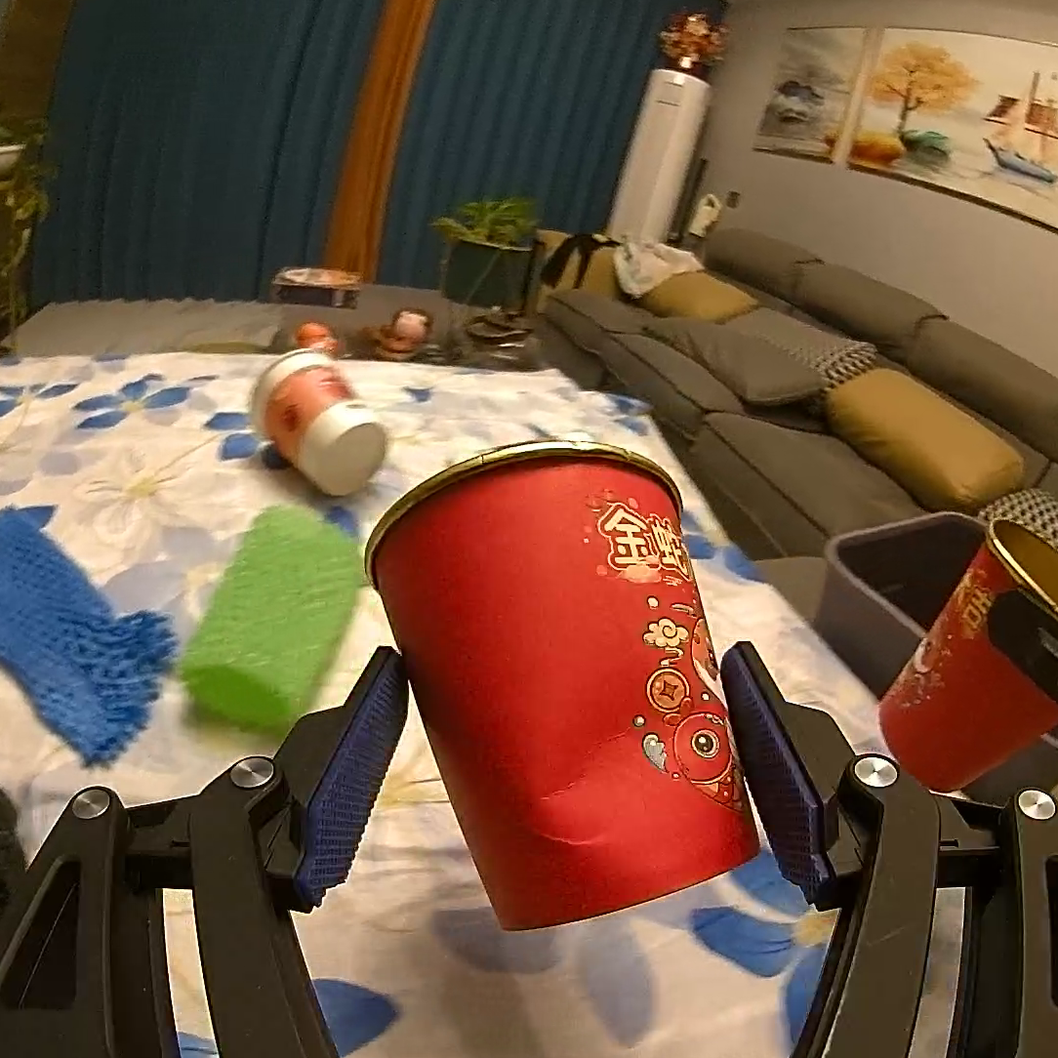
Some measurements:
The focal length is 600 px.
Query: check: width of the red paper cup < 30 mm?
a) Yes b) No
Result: b)
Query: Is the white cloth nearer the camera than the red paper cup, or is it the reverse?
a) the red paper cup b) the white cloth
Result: a)
